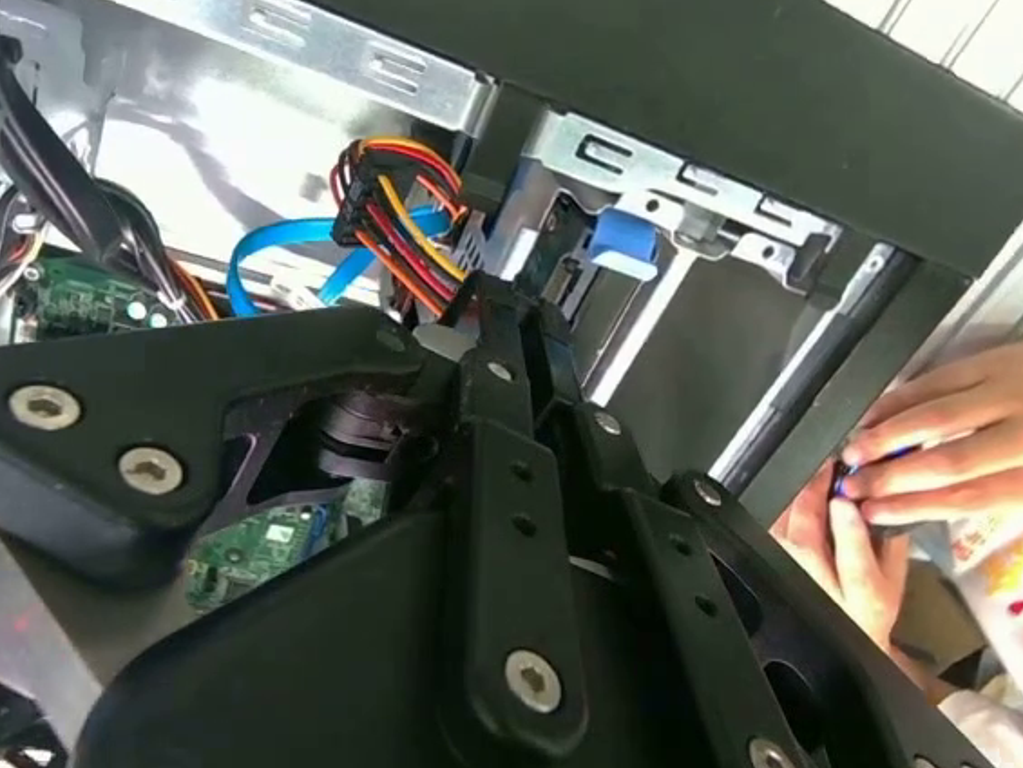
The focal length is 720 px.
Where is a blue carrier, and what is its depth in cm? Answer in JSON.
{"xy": [618, 236], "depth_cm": 17.3}
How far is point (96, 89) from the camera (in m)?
0.23
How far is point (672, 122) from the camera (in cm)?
14.5
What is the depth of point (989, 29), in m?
0.32
